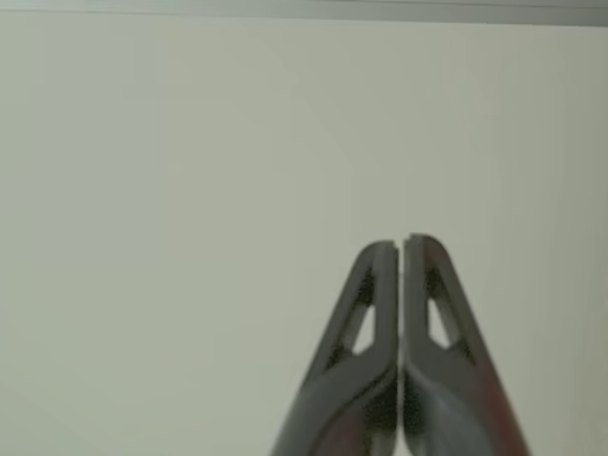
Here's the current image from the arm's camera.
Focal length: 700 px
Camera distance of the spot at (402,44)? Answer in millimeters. The distance between the lens and the spot at (402,44) is 687 millimeters.
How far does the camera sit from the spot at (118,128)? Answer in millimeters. The scene depth at the spot at (118,128) is 777 millimeters.
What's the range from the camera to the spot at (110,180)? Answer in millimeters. The spot at (110,180) is at a depth of 809 millimeters.
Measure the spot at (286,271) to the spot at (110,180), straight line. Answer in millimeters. Between the spot at (286,271) and the spot at (110,180), the distance is 221 millimeters.
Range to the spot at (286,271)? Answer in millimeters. The spot at (286,271) appears at a camera distance of 833 millimeters.
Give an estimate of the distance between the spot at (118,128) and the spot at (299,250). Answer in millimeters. Straight-line distance, the spot at (118,128) to the spot at (299,250): 237 millimeters.
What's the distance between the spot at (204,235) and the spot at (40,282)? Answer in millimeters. Measured in 3D, the distance from the spot at (204,235) to the spot at (40,282) is 218 millimeters.
